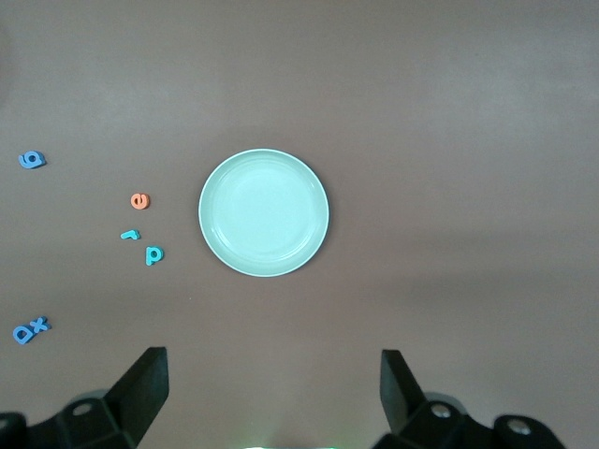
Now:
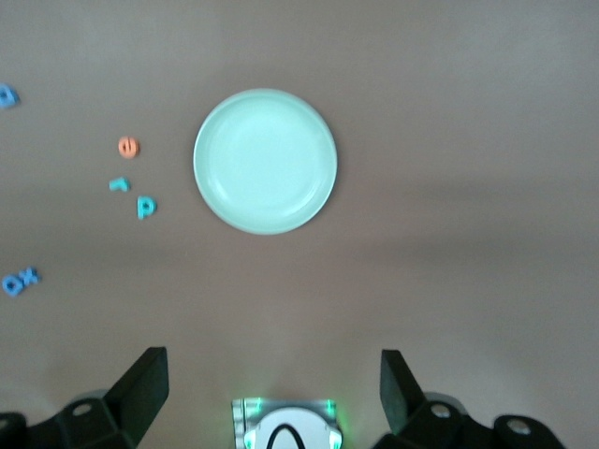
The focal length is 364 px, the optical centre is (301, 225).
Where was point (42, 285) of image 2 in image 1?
[51, 334]
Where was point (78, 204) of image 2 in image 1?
[91, 254]
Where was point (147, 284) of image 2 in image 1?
[152, 330]
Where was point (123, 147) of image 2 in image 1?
[135, 201]
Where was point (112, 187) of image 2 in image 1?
[124, 237]
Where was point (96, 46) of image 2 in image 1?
[116, 115]
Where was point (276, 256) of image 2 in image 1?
[276, 299]
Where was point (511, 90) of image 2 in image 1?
[481, 141]
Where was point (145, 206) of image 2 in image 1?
[153, 254]
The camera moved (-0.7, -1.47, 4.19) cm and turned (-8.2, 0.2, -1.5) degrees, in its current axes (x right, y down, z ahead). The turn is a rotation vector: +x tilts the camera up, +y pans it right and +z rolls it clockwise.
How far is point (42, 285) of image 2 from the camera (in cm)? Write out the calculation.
In image 1: (51, 334)
Lens distortion: small
Without the rotation = (51, 334) rotated by (8.2, -0.2, 1.5) degrees = (55, 273)
Shift in x = 55 - 42 = 13 px
Pixels from centre = 55 - 301 = -246 px
Depth = (focal length * move right - pixels from centre * move ahead) / shift = (364 * (-0.7) - (-246) * 4.19) / 13 = (-254.8 - (-1030.74)) / 13 = 775.94 / 13 = 59.7 cm
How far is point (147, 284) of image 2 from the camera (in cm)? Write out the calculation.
In image 1: (152, 330)
Lens distortion: small
Without the rotation = (152, 330) rotated by (8.2, -0.2, 1.5) degrees = (153, 272)
Shift in y = 272 - 284 = -12 px
Pixels from centre = 272 - 225 = 47 px
Depth = (focal length * move down - pixels from centre * move ahead) / shift = (364 * (-1.47) - 47 * 4.19) / (-12) = (-535.08 - 196.93) / (-12) = -732.01 / (-12) = 61.0 cm
